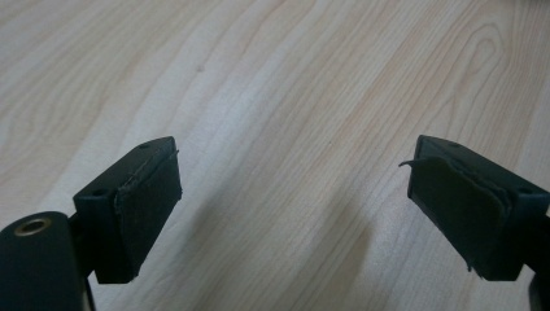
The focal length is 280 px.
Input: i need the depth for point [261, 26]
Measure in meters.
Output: 0.158 meters
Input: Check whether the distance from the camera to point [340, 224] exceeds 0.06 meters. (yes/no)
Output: yes
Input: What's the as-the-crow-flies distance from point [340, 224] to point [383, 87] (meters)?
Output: 0.077 meters
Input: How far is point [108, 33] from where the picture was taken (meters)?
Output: 0.148 meters
